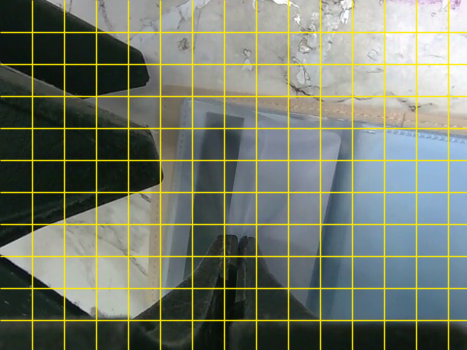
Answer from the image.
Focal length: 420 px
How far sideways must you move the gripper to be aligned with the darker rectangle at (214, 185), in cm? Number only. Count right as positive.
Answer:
-1.0
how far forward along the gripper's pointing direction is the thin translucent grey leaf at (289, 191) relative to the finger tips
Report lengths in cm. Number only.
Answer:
1.8
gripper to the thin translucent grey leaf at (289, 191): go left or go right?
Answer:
right
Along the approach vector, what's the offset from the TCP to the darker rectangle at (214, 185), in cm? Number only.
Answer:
2.5
